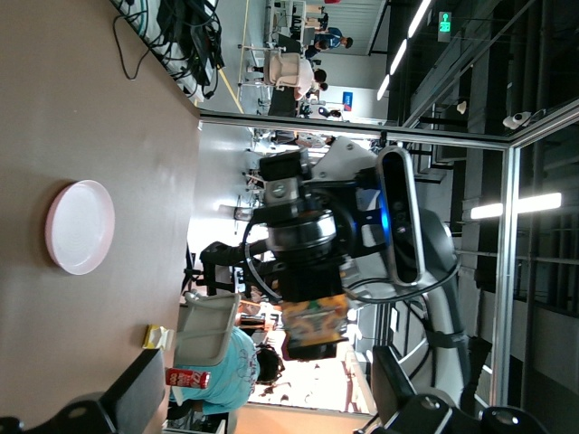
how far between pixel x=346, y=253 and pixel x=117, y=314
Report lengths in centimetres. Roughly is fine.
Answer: Roughly 76 centimetres.
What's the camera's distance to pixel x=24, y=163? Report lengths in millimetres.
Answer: Roughly 545 millimetres.
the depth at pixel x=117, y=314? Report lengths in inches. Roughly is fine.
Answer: Roughly 34 inches.
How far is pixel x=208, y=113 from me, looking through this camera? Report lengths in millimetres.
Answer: Roughly 1300 millimetres.
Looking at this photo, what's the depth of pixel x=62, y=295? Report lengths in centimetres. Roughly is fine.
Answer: Roughly 66 centimetres.
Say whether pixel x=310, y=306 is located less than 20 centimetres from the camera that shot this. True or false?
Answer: False.
